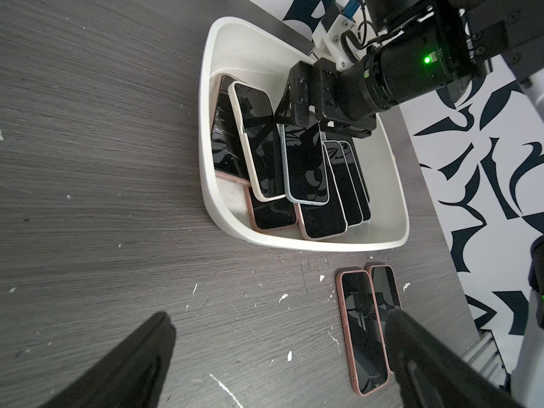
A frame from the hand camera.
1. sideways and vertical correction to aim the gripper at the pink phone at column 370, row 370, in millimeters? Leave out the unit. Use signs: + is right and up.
+135, -265
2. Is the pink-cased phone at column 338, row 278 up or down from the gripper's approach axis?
down
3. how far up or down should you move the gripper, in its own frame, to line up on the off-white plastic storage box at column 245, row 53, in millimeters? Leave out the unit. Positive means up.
+112
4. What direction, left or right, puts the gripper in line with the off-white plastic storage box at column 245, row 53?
left
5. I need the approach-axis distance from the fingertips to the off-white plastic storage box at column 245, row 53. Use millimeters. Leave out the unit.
310
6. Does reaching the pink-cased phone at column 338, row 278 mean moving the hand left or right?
right
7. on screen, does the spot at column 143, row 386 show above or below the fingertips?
below
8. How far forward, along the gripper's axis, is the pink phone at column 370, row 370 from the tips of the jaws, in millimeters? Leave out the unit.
122
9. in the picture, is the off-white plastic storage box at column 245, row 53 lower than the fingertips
no
